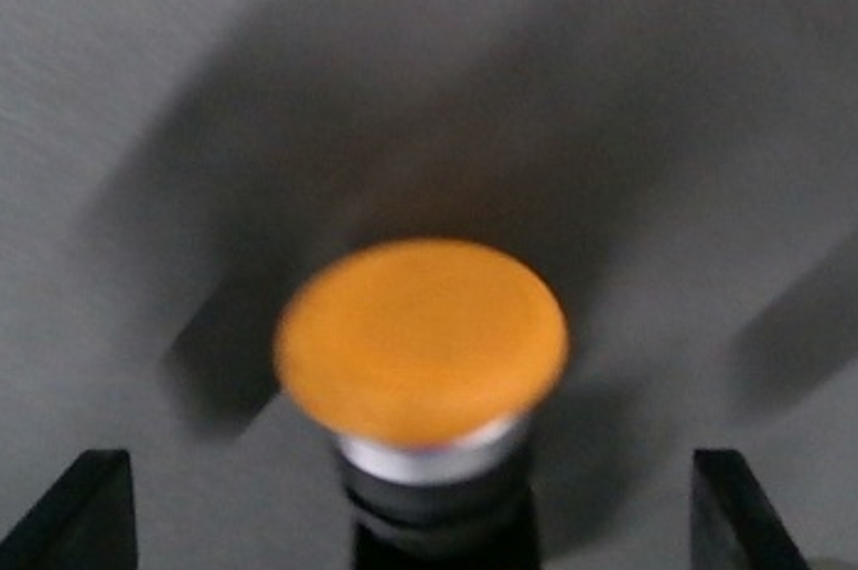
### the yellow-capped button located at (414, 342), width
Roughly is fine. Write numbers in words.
Thirty-nine millimetres

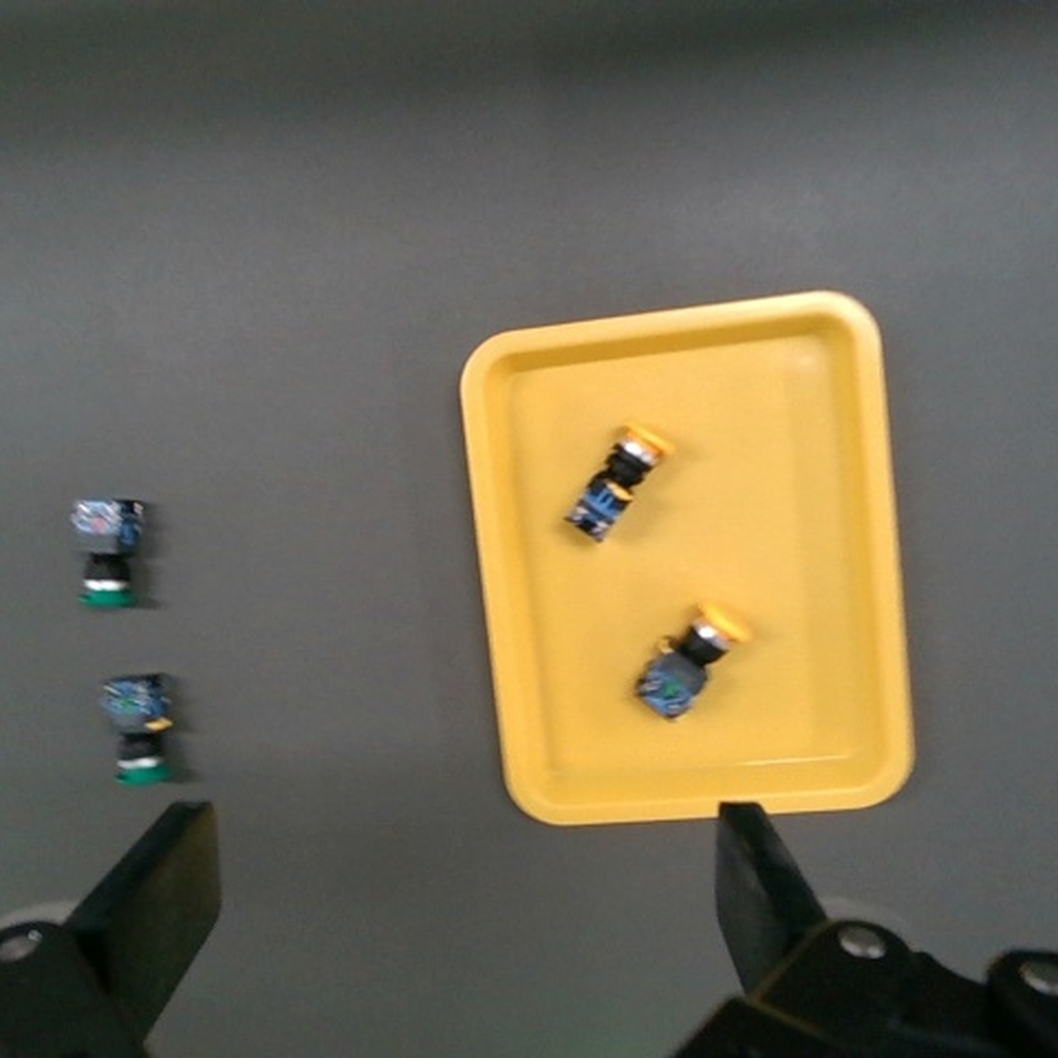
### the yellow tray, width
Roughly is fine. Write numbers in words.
Two hundred sixty-nine millimetres

